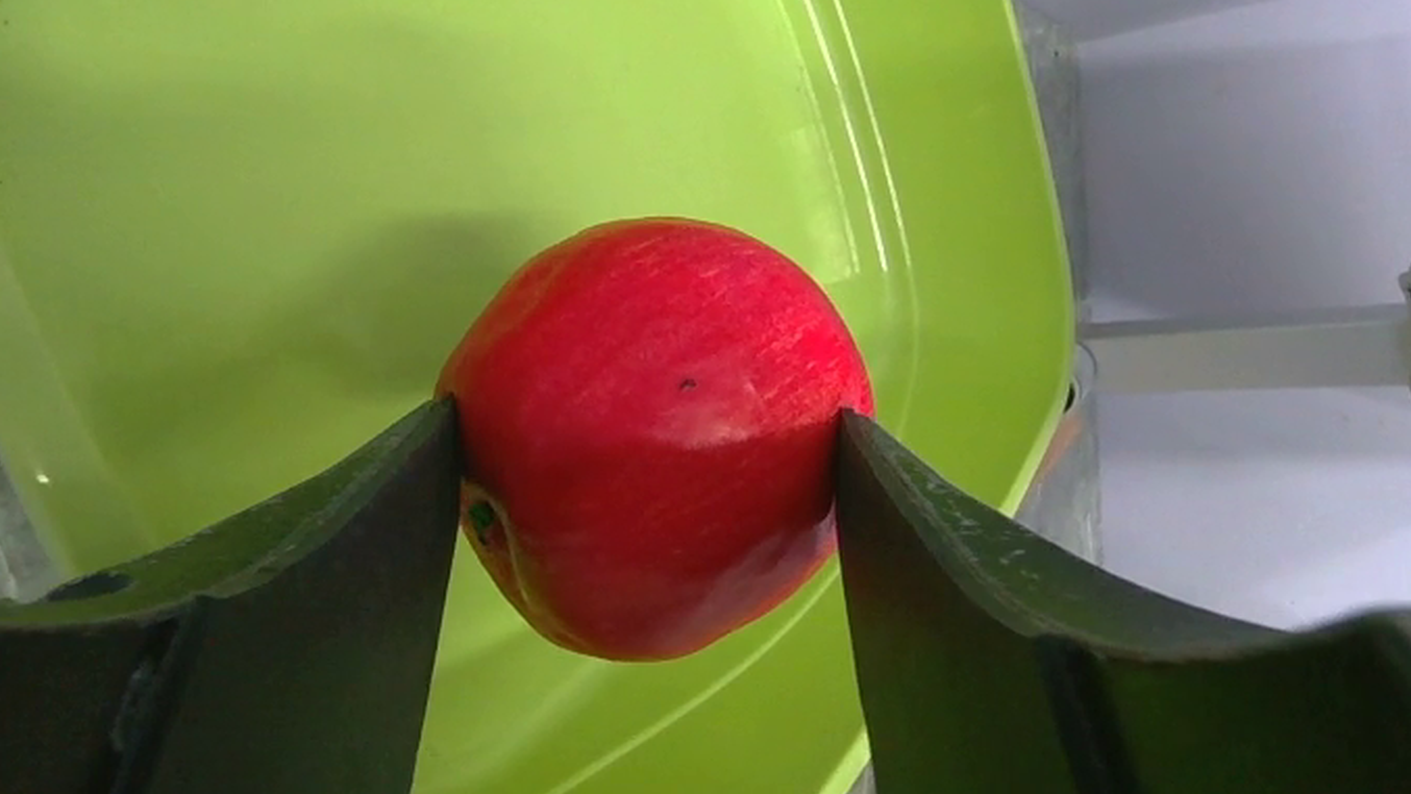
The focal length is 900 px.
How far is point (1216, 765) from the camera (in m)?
0.048
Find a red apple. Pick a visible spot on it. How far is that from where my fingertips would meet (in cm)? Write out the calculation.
Where the fingertips would meet: at (654, 428), depth: about 14.9 cm
Red apple: at (653, 374), depth: about 13.2 cm
Ahead = object depth - fingertip depth = 13.2 - 14.9 = -1.7 cm
Right of the fingertips: about 0.0 cm
Down from the fingertips: about -1.0 cm
Distance = sqrt(ahead^2 + right^2 + down^2) = sqrt((-1.7)^2 + 0.0^2 + (-1.0)^2) = 2.0 cm
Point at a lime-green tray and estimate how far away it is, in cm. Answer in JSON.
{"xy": [267, 61], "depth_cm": 20.7}
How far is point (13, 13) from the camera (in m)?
0.166
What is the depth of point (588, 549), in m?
0.130
